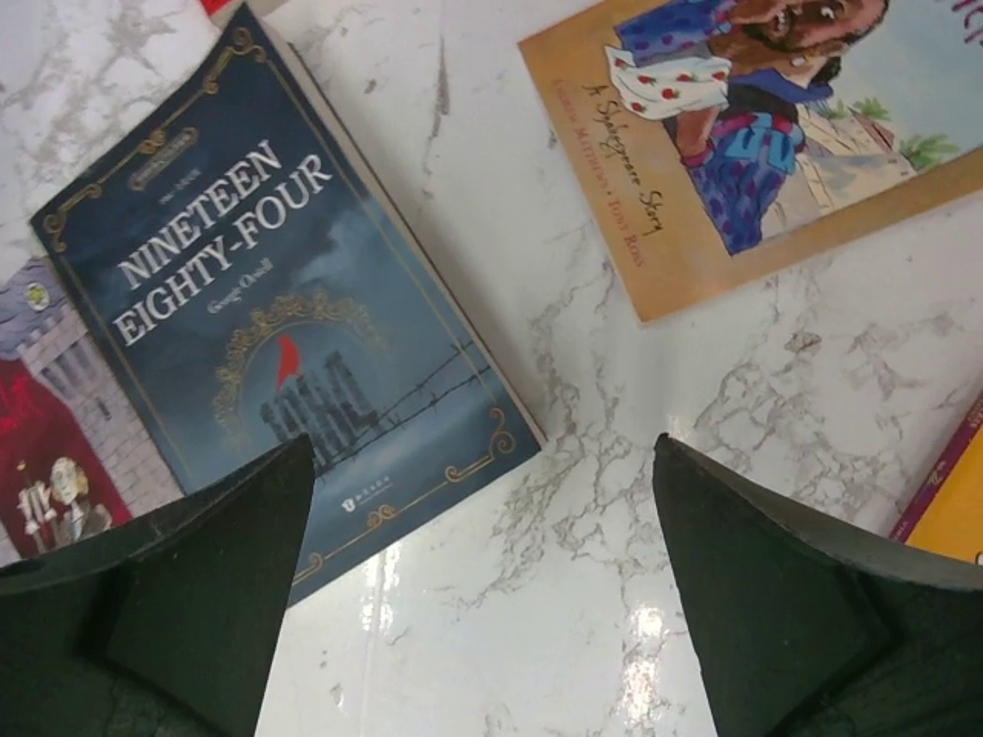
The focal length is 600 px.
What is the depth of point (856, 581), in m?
0.068
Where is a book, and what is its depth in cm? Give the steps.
Pixel: (264, 306)
Opposite edges: (143, 121), (406, 533)
Apparent size = sqrt((406 - 143)^2 + (533 - 121)^2) = 489 px
Physical size: about 20.7 cm
Depth = focal length * physical size / apparent size = 600 * 20.7 / 489 = 25.4 cm
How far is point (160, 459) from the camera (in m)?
0.264
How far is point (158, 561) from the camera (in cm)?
8.1
